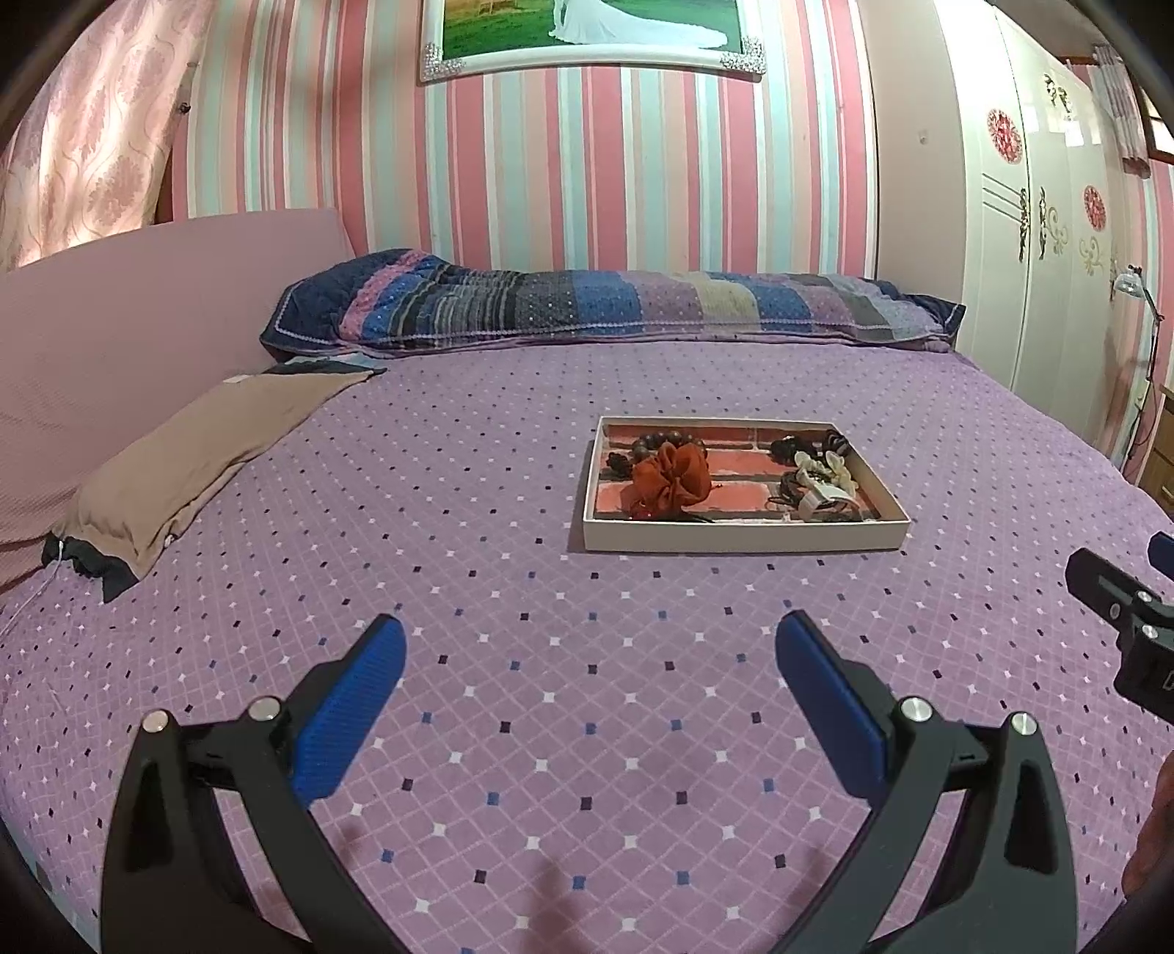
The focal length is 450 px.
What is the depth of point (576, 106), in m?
1.30
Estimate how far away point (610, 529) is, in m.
0.41
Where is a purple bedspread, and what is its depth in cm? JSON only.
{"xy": [588, 766], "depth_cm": 23.1}
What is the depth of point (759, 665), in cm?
28.9
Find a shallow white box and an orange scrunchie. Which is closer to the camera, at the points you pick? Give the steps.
Shallow white box: at (768, 534), depth ≈ 39.2 cm
Orange scrunchie: at (670, 481), depth ≈ 45.7 cm
Depths: 39.2 < 45.7
Closer to the camera: shallow white box
